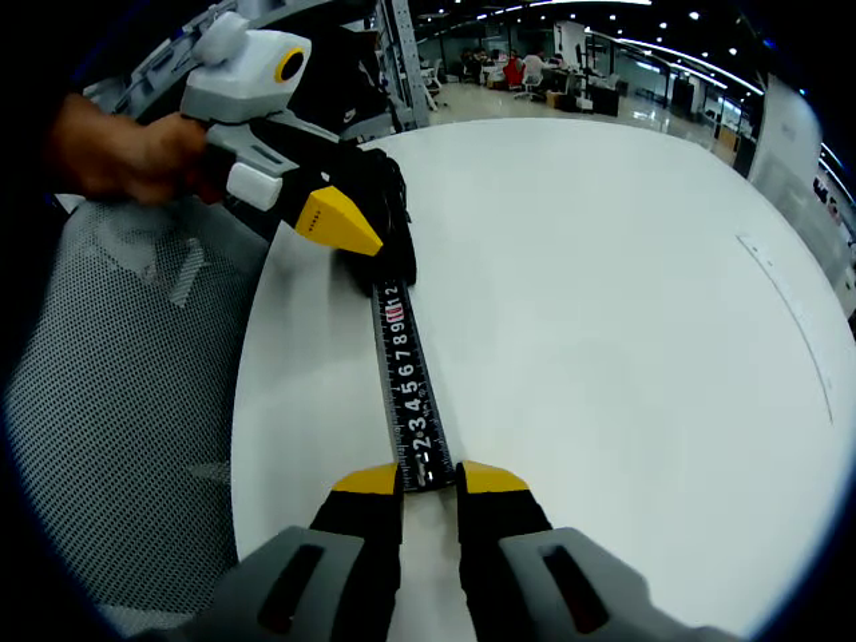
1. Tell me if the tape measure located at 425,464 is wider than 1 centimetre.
yes
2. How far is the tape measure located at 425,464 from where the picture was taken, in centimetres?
approx. 11.4 centimetres
